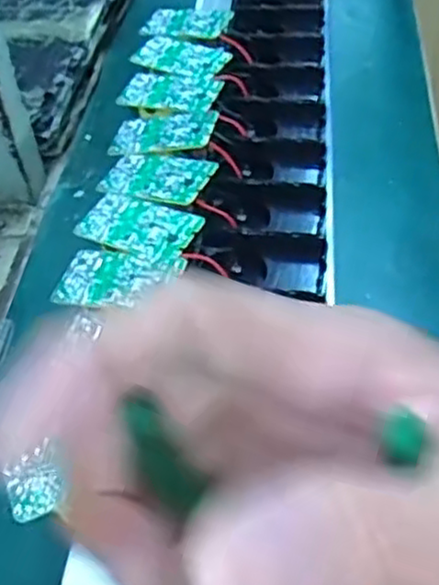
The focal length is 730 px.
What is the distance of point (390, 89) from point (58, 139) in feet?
0.912

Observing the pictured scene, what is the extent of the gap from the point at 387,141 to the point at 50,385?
48.8 cm

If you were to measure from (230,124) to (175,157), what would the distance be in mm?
65

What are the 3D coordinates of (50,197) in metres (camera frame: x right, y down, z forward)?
(-0.129, -0.072, 0.551)

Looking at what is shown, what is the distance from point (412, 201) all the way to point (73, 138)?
0.276m

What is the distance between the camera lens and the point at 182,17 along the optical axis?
540 mm

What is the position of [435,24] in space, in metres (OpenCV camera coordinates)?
(0.239, -0.297, 0.820)

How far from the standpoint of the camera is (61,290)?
1.207ft

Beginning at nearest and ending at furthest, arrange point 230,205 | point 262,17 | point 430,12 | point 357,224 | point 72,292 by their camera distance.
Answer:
1. point 72,292
2. point 230,205
3. point 357,224
4. point 262,17
5. point 430,12

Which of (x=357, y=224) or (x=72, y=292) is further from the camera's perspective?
(x=357, y=224)

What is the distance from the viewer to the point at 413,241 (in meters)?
0.500

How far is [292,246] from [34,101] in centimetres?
26.4

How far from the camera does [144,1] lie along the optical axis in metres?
0.763

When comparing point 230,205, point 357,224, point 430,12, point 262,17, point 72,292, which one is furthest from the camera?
point 430,12

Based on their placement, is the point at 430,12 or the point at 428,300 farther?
the point at 430,12

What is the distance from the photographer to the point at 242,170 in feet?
1.518

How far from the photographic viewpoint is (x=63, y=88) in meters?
0.577

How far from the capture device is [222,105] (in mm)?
472

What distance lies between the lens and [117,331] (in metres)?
0.136

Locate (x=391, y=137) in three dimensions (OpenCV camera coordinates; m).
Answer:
(0.135, -0.121, 0.577)

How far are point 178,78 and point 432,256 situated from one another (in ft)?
0.675

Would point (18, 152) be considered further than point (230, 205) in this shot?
Yes

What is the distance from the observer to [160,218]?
39.2 centimetres
